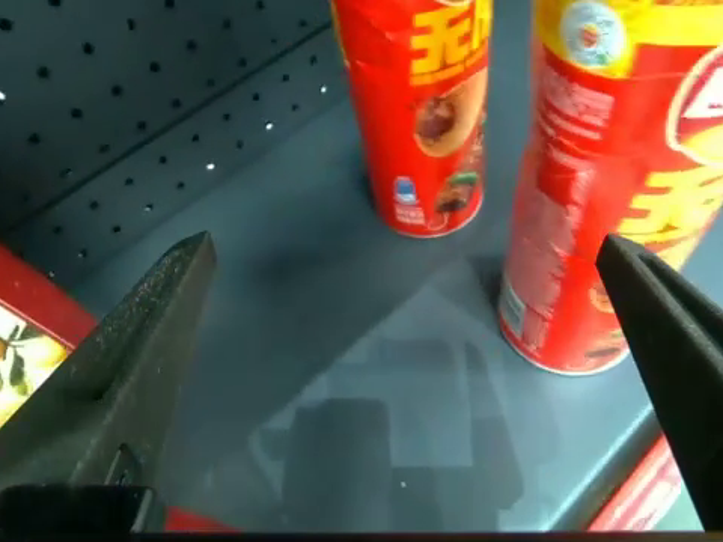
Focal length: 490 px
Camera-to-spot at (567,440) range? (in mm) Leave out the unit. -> 218
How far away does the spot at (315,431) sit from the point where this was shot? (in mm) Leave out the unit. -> 237
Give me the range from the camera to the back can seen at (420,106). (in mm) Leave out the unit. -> 219
